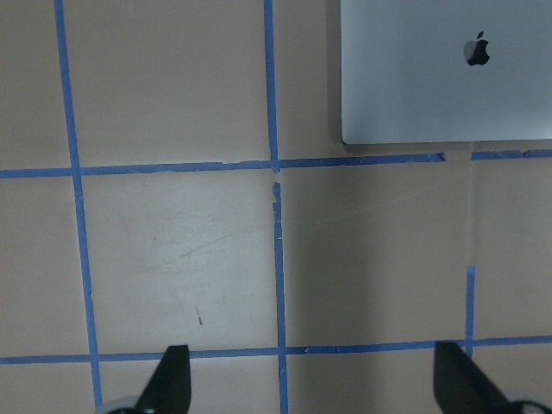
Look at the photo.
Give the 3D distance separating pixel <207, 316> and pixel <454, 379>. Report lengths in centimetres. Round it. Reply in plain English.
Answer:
The distance is about 42 cm.
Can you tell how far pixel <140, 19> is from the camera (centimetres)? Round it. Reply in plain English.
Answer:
Depth: 46 cm.
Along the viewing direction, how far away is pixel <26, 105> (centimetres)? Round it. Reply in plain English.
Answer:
47 cm.
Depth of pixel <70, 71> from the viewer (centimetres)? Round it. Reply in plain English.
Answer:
47 cm, roughly.
